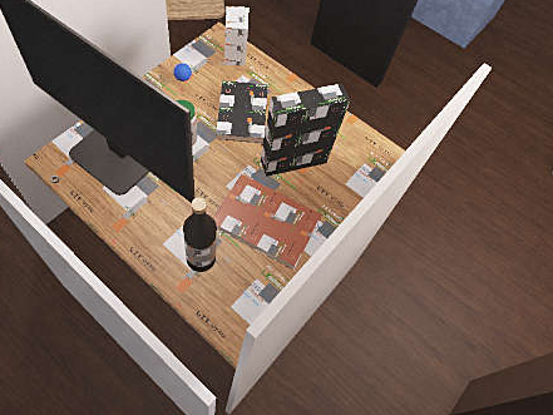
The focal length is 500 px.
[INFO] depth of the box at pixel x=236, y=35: 1.5m
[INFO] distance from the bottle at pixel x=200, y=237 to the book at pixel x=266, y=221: 0.3m
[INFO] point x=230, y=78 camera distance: 1.6m
